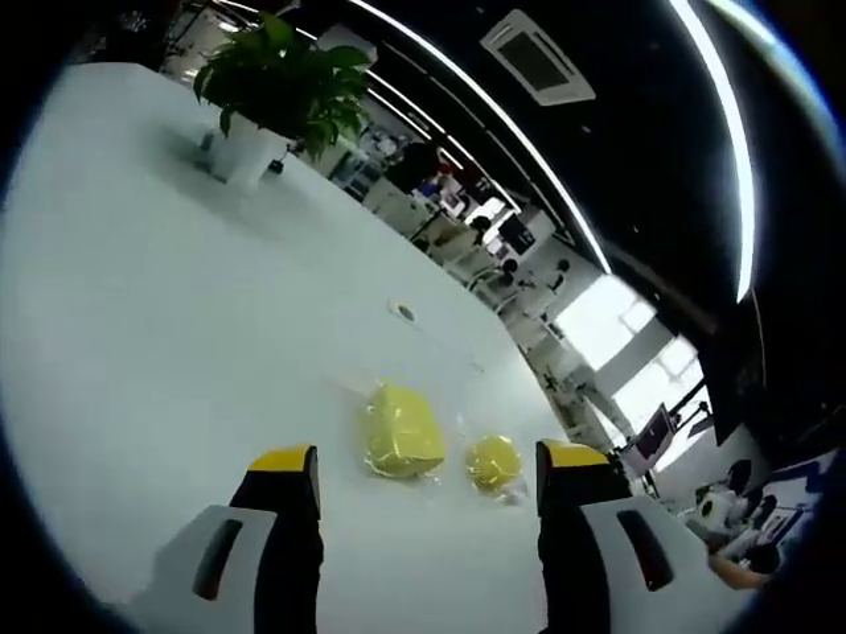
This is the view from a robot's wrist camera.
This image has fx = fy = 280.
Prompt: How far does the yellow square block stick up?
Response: around 4.1 cm

